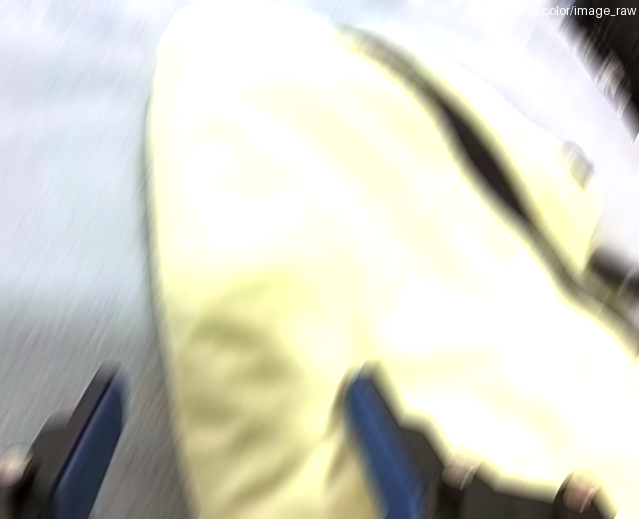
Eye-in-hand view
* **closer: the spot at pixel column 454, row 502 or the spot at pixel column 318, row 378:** the spot at pixel column 454, row 502
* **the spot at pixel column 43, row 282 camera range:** 0.12 m
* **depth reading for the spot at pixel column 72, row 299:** 0.12 m
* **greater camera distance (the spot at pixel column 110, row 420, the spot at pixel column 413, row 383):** the spot at pixel column 413, row 383
